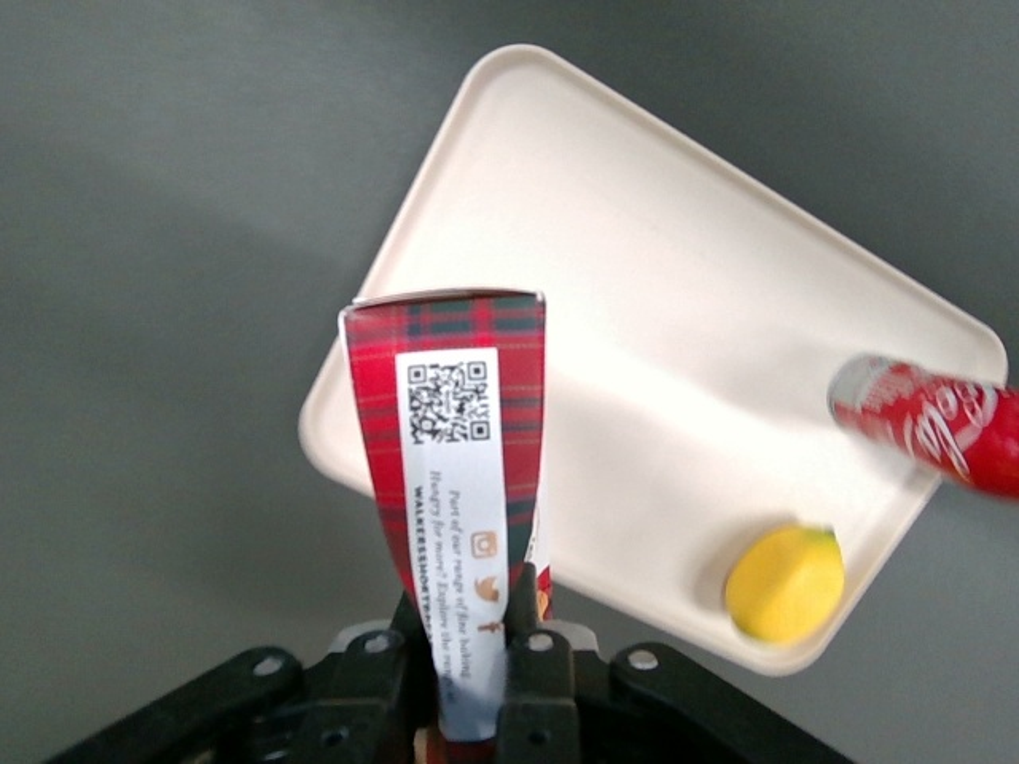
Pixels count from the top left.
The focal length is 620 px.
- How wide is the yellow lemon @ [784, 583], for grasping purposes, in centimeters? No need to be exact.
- 8 centimeters
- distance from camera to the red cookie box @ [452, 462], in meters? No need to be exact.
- 0.12 meters
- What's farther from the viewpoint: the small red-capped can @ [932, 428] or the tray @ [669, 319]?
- The tray
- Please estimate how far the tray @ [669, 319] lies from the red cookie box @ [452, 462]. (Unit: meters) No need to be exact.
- 0.27 meters
